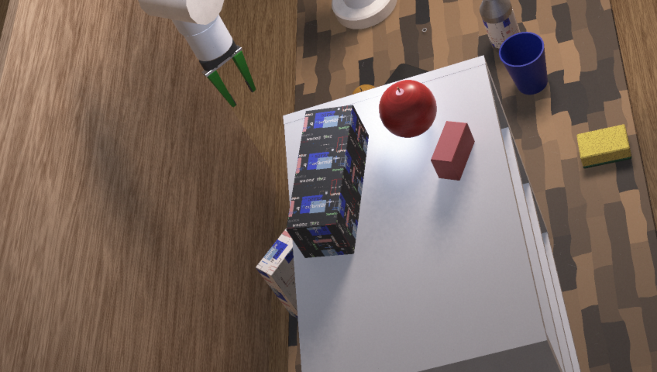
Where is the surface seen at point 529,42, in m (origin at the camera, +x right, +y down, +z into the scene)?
(0.377, -0.270, 2.217)

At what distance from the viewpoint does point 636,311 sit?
190.7cm

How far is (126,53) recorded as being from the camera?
94.91 inches

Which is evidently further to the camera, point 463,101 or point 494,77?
point 494,77

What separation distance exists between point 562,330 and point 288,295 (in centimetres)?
51.3

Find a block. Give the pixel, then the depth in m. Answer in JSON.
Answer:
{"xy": [452, 150], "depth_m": 1.568}

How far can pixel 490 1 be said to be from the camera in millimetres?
2235

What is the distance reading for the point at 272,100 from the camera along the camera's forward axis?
334.4 centimetres

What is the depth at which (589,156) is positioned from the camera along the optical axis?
207.4cm

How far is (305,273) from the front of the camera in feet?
5.21

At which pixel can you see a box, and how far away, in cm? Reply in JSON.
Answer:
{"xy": [328, 182], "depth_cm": 157.1}

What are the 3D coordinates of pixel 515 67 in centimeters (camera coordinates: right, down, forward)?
(34.3, -21.8, 216.5)

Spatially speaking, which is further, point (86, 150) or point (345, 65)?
point (345, 65)

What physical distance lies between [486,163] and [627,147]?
559mm

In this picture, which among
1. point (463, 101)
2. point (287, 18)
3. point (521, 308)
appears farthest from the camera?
point (287, 18)

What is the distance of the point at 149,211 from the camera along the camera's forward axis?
2359 millimetres

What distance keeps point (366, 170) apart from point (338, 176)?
0.312 feet

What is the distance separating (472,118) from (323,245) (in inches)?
11.03

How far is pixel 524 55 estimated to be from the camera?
224.4 cm
